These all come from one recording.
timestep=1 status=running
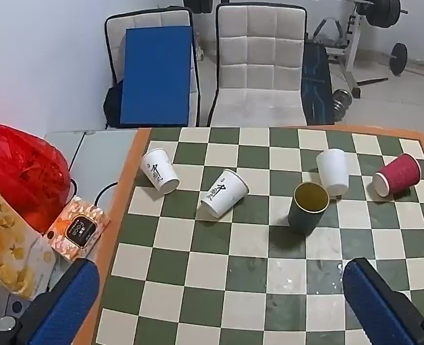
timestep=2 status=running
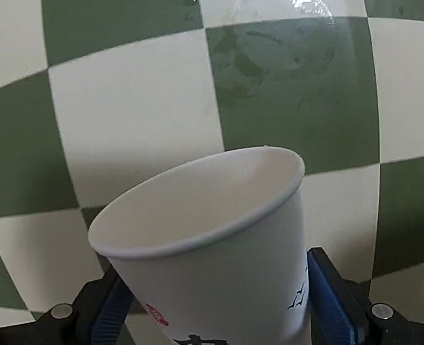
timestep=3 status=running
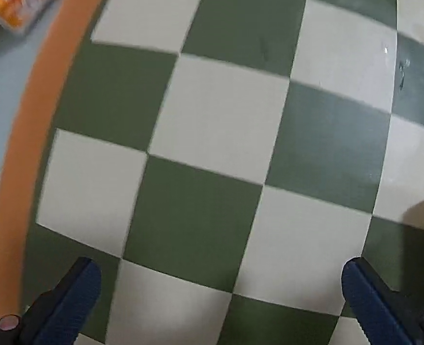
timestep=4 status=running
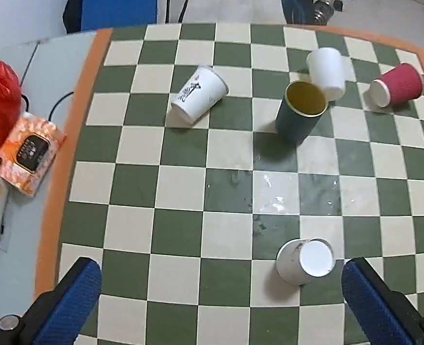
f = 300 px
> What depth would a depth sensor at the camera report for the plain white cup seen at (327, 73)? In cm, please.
roughly 56.4 cm
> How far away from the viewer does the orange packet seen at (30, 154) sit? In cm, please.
roughly 46.9 cm
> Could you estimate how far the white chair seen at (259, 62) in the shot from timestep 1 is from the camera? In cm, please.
roughly 122.3 cm
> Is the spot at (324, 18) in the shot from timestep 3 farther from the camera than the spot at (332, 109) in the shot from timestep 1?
no
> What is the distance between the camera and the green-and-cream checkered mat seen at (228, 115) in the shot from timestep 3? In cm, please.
roughly 24.3 cm
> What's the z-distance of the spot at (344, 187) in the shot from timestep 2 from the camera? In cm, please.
roughly 19.2 cm
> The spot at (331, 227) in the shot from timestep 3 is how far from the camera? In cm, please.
roughly 22.9 cm
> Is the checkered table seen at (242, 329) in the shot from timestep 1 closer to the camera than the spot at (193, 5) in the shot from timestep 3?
no
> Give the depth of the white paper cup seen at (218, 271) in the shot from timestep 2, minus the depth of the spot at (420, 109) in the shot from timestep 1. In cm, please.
-209.1 cm
